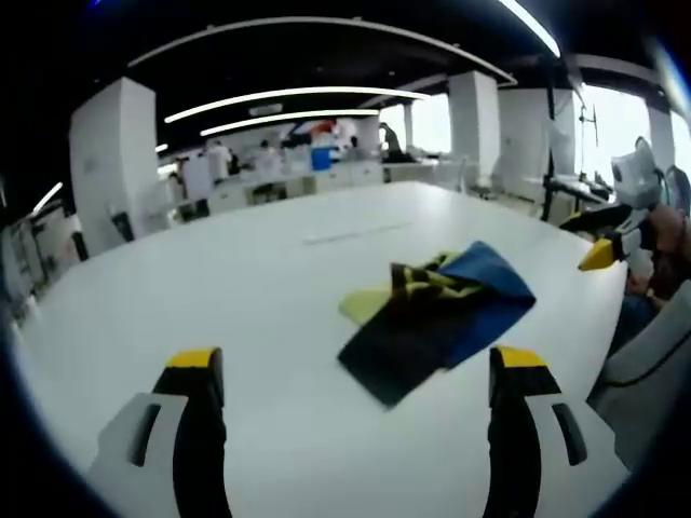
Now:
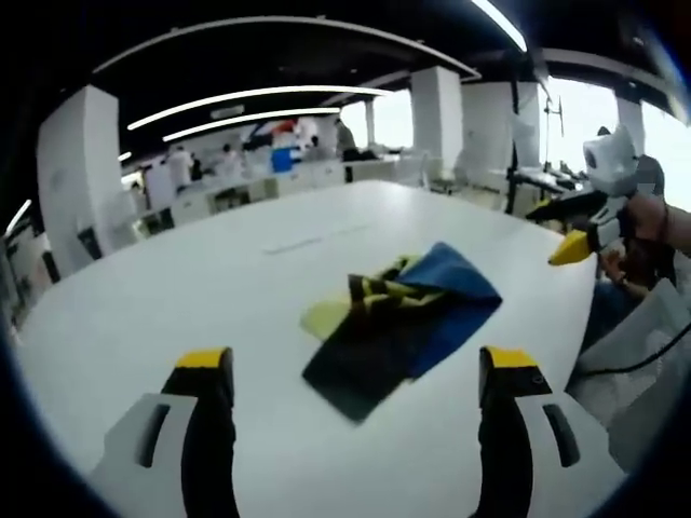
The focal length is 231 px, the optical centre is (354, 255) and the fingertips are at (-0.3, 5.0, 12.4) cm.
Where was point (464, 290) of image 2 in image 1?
[500, 287]
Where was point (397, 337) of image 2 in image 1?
[434, 326]
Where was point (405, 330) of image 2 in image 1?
[442, 320]
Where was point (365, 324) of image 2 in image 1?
[405, 311]
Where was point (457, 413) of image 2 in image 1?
[482, 407]
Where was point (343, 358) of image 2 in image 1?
[380, 344]
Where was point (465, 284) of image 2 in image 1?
[502, 281]
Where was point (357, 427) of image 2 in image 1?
[389, 413]
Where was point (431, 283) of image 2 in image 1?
[470, 276]
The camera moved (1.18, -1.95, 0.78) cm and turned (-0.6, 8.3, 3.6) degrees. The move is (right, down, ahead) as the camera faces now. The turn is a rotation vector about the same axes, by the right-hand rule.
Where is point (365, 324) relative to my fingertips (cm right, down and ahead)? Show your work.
In image 1: (405, 311)
Lens distortion: small
Without the rotation = (405, 311) rotated by (0.6, -8.3, -3.6) degrees = (374, 305)
Disparity in y = 305 - 324 = -19 px
Pixels from centre = 305 - 255 = 50 px
Depth = (focal length × move down - pixels from centre × move ahead) / disparity = (231 × (-1.95) - 50 × 0.78) / (-19) = (-450.45 - 39) / (-19) = -489.45 / (-19) = 25.8 cm
Right of the camera ≈ 1.3 cm
Down from the camera ≈ 8.0 cm
Offset = (right, down, depth) - fingertips = (1.3, 8.0, 25.8) - (-0.3, 5.0, 12.4) = (1.6, 3.0, 13.4) cm
Between the fingers? no
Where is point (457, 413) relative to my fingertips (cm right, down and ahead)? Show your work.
In image 1: (482, 407)
Lens distortion: too large to triangulate
Depth by eye ≈ 17.1 cm
Right of the camera ≈ 10.2 cm
Down from the camera ≈ 15.7 cm
Offset = (right, down, depth) - fingertips = (10.2, 15.7, 17.1) - (-0.3, 5.0, 12.4) = (10.5, 10.7, 4.7) cm
Between the fingers? no
